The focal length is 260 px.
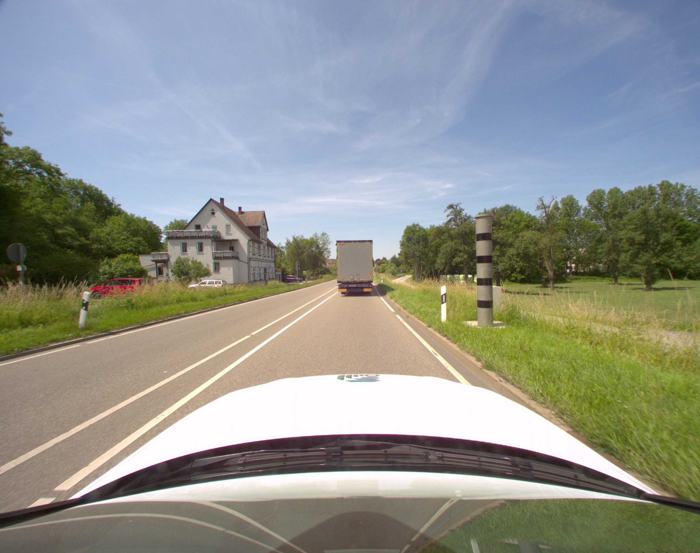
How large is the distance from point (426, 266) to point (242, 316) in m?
55.6

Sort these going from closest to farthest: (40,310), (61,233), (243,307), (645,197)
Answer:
(40,310)
(243,307)
(61,233)
(645,197)

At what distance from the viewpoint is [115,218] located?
64634 millimetres

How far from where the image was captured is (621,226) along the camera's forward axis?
50706 millimetres

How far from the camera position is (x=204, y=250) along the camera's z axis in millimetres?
39413

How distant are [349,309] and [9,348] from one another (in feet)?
30.3

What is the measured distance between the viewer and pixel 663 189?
6189 cm

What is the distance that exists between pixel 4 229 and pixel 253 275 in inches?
1006

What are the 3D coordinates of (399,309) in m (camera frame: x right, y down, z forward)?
(1.90, 1.47, 11.24)

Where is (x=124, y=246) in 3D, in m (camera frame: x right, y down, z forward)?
(-43.29, -5.19, 49.28)

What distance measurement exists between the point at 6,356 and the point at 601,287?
65.6 m

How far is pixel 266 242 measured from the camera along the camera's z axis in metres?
52.7

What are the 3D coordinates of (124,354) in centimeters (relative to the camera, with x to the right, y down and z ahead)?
(-467, 159, 531)

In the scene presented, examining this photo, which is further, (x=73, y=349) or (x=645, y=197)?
(x=645, y=197)

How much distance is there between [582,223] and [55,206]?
123 m

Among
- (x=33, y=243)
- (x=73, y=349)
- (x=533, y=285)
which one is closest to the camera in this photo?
(x=73, y=349)

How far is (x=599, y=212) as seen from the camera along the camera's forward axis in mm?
66622

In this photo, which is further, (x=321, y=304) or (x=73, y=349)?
(x=321, y=304)

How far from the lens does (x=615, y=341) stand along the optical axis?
4.51 metres

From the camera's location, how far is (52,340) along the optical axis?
5992 mm

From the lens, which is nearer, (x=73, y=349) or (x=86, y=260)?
(x=73, y=349)

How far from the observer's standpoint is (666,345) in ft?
12.5

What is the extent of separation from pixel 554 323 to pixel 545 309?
364mm
